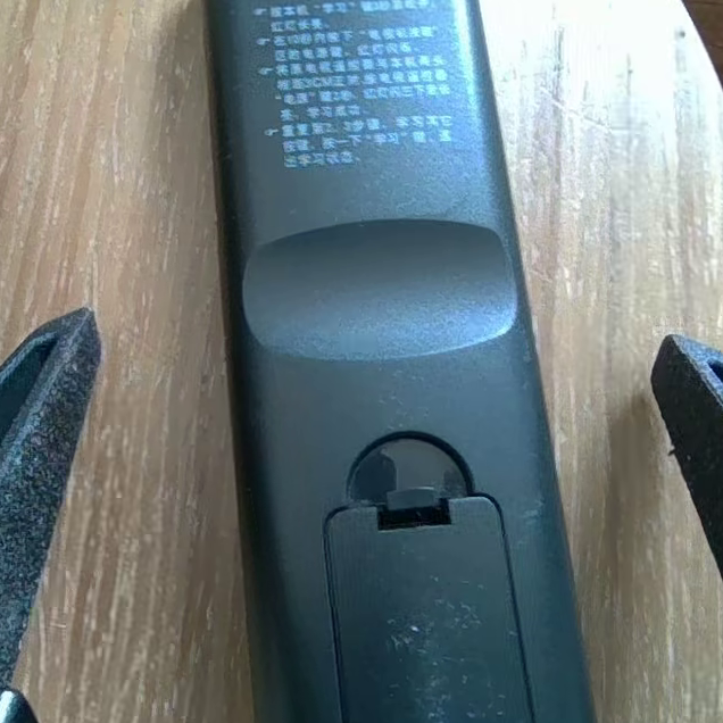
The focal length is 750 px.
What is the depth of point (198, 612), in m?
0.120
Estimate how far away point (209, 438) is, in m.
0.125
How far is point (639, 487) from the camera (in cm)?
12.1
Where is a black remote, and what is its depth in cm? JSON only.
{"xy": [414, 618], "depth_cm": 9.4}
